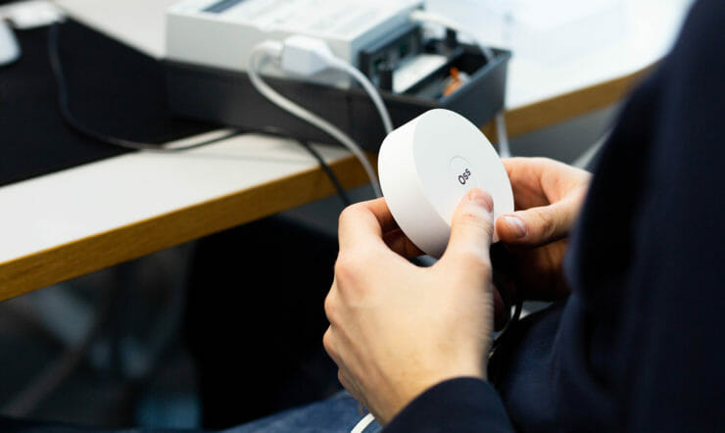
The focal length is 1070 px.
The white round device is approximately 10.2 centimeters in width.
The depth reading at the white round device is 74.4 centimeters.
